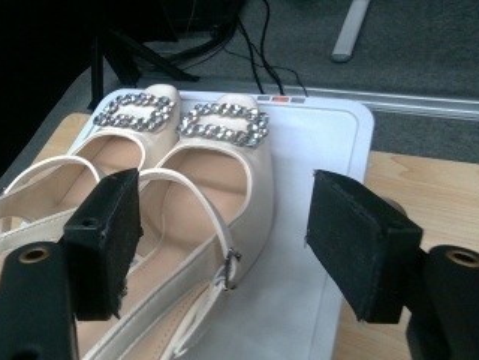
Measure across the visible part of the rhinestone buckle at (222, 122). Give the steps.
Real span ≈ 5.7 cm
Edge pixels: (185, 116), (266, 130)
Apparent span = √((266 - 185)² + (130 - 116)²) = 82 px
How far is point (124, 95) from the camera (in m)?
0.255
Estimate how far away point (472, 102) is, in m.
1.013
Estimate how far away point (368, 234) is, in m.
0.074
